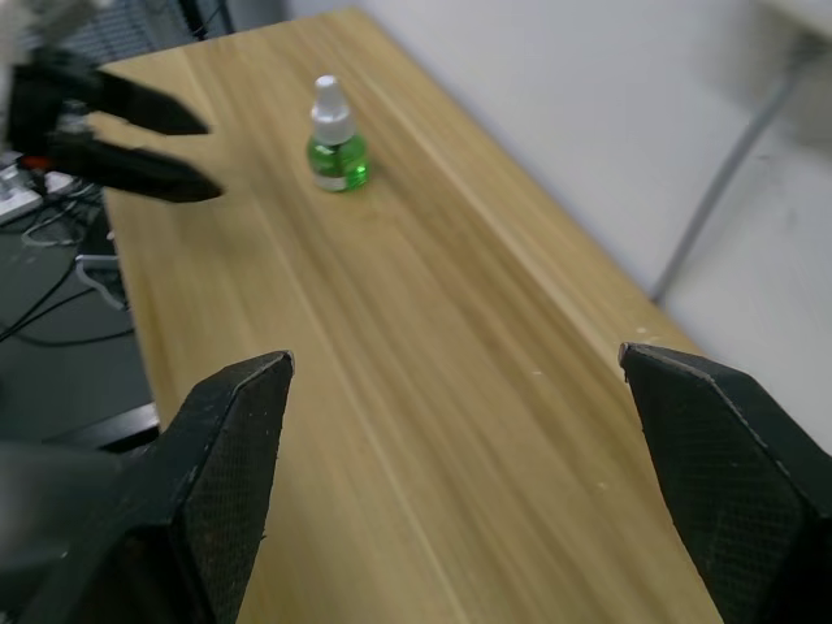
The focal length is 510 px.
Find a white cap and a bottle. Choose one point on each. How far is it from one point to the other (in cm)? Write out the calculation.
White cap: at (330, 111), depth ~ 34.1 cm
Bottle: at (336, 148), depth ~ 35.6 cm
Offset across the image ~ 2.1 cm
Depth offset = 35.6 - 34.1 = 1.5 cm
Straight-line distance = sqrt(offset across the image**2 + depth offset**2) = sqrt(2.1**2 + 1.5**2) = 2.6 cm
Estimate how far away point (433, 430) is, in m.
0.269
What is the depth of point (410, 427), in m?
0.270
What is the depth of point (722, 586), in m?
0.071
